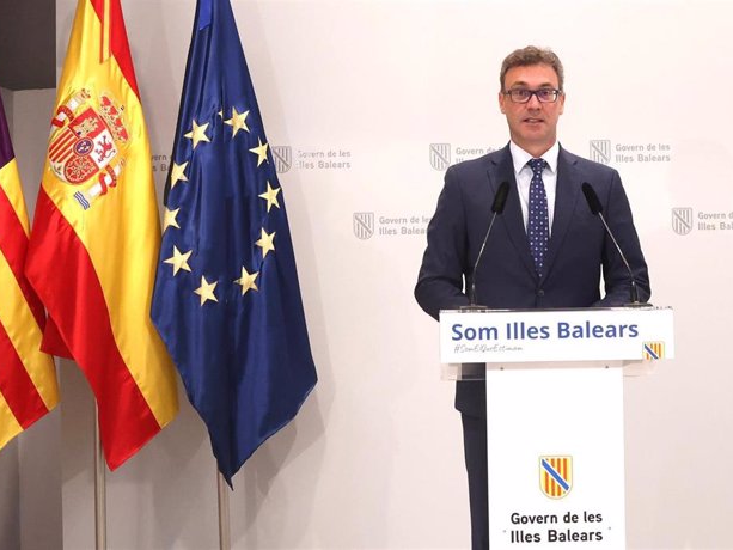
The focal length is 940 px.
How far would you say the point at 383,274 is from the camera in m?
4.07

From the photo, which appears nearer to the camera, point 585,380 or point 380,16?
point 585,380

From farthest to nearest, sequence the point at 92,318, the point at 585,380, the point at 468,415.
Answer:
the point at 92,318 > the point at 468,415 > the point at 585,380

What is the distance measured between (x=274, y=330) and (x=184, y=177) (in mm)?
708

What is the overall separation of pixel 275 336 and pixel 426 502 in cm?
100

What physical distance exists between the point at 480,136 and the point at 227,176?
109cm

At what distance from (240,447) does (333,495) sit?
21.9 inches

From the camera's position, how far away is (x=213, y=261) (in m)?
3.73

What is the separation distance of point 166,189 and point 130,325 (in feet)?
1.85

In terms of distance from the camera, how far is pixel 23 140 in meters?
4.76

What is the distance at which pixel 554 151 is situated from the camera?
297 cm

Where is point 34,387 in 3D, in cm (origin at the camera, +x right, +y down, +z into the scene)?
(-128, 43, 362)

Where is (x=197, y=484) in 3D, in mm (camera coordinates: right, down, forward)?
(-741, 922, 4142)

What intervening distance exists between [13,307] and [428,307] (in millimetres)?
1718

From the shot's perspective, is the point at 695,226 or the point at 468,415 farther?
the point at 695,226

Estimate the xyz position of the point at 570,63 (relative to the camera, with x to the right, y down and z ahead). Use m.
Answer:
(0.87, -0.90, 4.01)

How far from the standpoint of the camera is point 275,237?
12.5ft

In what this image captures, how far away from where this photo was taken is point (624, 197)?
9.77 feet

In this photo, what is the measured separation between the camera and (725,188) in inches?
157

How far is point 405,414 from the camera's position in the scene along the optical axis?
4063 mm

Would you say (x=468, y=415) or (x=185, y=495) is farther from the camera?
(x=185, y=495)

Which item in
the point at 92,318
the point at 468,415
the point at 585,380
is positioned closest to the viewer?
the point at 585,380

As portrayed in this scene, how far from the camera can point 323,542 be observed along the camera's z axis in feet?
13.4
